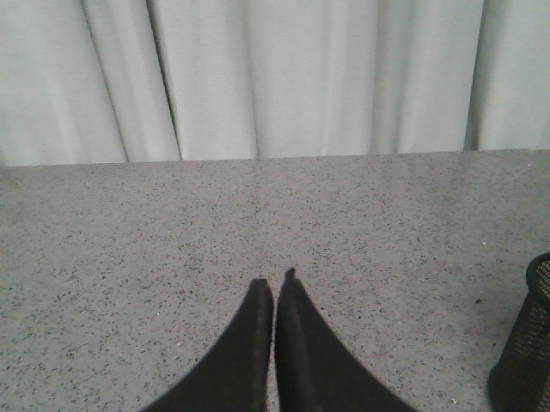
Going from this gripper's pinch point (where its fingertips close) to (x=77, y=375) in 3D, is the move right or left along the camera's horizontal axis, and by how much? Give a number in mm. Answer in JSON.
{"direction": "left", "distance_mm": 143}

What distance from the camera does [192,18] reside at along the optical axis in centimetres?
47.7

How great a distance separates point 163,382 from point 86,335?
0.08 meters

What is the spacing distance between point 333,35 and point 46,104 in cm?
36.2

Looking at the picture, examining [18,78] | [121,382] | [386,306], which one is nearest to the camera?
[121,382]

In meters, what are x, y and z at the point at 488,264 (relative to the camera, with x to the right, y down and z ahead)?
(0.201, 0.072, 0.404)

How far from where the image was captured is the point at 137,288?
38.1cm

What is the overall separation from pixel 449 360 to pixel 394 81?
362 mm

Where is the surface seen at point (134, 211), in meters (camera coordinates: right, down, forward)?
(-0.159, 0.026, 0.480)

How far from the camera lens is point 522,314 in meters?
0.25

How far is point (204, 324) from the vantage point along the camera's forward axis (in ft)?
1.14

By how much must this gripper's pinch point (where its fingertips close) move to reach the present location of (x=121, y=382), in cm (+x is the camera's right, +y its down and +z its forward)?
(-11.0, 10.5, 18.9)

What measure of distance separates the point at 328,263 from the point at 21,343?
0.27 meters

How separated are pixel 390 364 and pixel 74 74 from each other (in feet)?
1.52

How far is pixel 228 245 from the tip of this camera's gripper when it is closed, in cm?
31.8

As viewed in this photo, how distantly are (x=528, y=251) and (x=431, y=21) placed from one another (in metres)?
0.28

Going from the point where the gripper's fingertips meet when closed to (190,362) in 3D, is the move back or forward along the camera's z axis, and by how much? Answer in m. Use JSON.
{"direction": "forward", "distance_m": 0.202}

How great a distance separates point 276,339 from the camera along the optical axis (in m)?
0.10

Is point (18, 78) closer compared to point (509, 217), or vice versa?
point (509, 217)

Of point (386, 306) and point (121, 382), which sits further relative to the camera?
point (386, 306)

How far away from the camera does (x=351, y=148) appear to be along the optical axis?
58.7cm

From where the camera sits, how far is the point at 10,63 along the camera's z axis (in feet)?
1.67

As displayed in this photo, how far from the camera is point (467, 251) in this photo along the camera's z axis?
42.1cm

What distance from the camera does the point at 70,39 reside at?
48.9cm

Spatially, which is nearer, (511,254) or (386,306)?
(386,306)

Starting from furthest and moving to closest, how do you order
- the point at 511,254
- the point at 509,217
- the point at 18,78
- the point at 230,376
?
the point at 18,78 → the point at 509,217 → the point at 511,254 → the point at 230,376

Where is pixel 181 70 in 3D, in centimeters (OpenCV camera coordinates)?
(-11.2, -14.1, 50.7)
